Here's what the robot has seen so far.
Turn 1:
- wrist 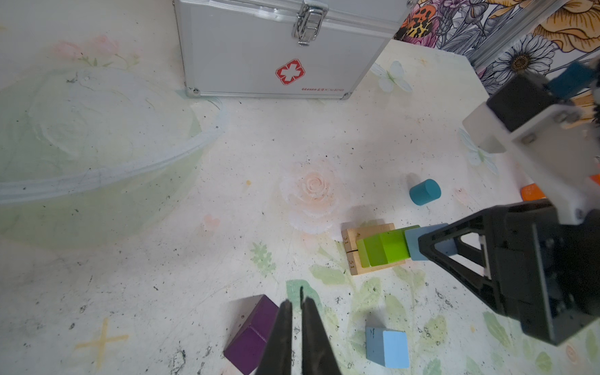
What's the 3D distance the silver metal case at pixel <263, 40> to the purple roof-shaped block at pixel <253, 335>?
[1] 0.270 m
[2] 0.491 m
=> 1
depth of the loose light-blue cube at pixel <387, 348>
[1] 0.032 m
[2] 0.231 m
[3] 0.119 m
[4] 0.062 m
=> 2
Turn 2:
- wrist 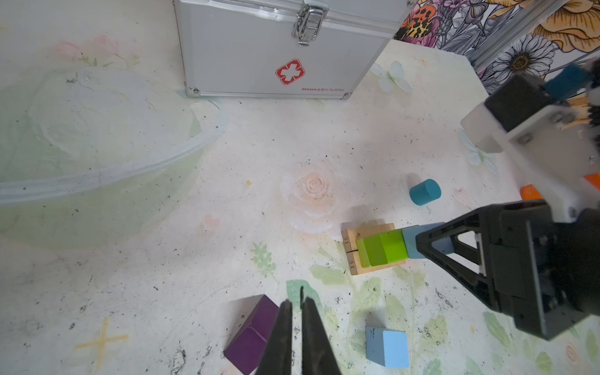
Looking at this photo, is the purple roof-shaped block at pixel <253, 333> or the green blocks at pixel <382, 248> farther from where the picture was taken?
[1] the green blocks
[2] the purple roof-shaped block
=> 1
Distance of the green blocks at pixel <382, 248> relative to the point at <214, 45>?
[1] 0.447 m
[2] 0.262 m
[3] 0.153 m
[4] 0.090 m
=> 2
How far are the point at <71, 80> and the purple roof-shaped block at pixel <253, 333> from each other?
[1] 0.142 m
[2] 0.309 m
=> 2
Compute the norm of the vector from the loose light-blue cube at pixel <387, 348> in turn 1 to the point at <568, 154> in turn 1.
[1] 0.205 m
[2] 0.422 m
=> 1
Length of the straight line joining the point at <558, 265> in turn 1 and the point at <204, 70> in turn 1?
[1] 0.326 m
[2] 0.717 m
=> 1
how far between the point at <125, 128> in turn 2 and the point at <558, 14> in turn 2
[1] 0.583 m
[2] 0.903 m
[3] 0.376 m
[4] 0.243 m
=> 2
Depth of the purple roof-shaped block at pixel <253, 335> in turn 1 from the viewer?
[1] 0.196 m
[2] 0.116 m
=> 1
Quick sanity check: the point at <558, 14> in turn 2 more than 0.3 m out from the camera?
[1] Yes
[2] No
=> 1
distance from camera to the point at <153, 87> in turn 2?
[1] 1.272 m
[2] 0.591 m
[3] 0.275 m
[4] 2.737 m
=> 3
